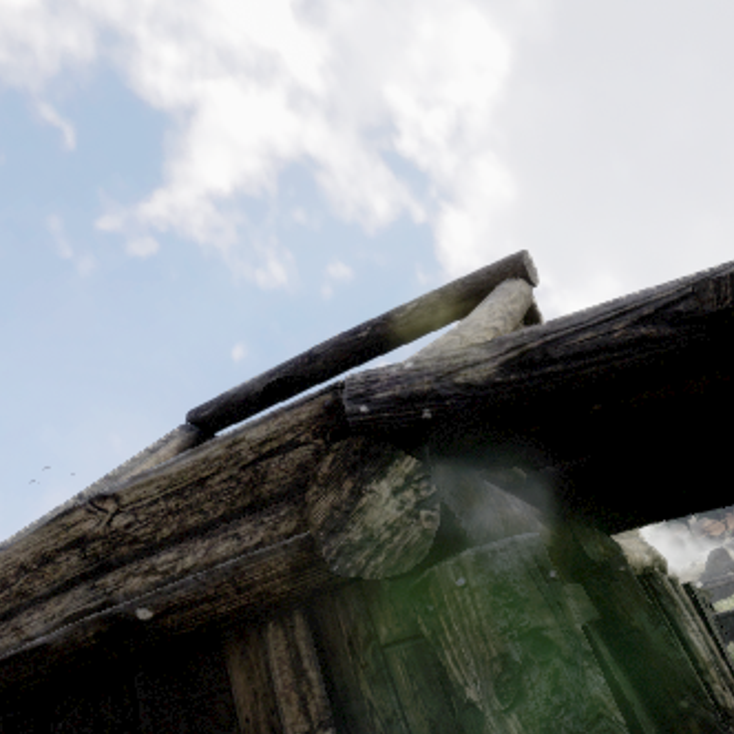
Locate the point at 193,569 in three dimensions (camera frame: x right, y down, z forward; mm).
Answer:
(-711, 858, 3059)

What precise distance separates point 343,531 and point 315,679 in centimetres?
57

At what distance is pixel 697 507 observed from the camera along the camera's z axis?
6.00 meters

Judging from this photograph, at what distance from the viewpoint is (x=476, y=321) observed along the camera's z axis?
5436 millimetres

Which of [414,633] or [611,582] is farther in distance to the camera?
[611,582]

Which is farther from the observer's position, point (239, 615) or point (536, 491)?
point (536, 491)

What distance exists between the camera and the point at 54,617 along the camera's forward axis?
341 cm

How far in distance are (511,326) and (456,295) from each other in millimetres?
1910

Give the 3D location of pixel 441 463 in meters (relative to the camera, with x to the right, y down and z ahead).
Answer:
(0.30, 0.38, 2.72)

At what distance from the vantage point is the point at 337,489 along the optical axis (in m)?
2.76

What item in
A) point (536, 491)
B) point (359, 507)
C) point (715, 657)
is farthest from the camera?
point (715, 657)

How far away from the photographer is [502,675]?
88.1 inches

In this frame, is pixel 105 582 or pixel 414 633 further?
pixel 105 582

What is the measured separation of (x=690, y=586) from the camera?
1167 cm

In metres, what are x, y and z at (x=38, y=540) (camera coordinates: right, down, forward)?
(-1.60, 0.87, 3.73)

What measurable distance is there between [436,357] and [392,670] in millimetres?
1199

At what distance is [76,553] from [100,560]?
0.17m

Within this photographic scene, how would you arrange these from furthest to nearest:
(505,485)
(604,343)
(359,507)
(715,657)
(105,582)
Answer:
(715,657), (505,485), (105,582), (359,507), (604,343)

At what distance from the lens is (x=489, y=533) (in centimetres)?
271

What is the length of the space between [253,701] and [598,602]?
2555 mm

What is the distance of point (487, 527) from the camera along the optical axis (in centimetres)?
274

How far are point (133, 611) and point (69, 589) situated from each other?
0.53m

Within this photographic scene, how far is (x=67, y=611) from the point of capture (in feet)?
11.1
